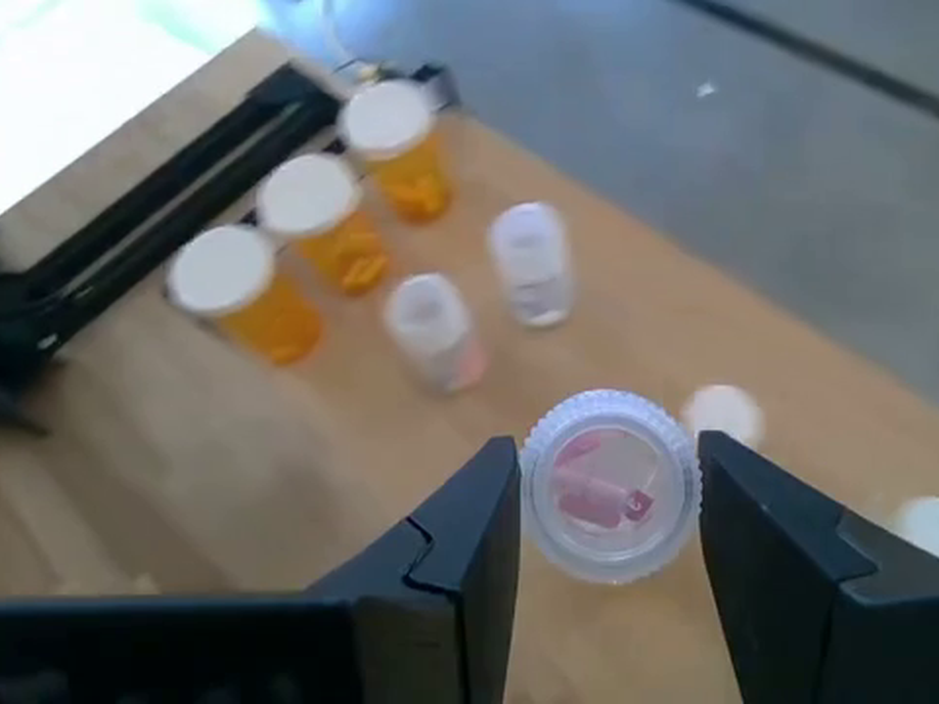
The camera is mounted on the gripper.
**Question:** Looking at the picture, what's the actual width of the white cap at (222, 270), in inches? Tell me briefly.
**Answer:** The physical width of the white cap at (222, 270) comes out to 2.0 inches.

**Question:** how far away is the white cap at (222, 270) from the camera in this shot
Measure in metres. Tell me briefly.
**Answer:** From the viewpoint of this photo, the white cap at (222, 270) is 0.282 metres away.

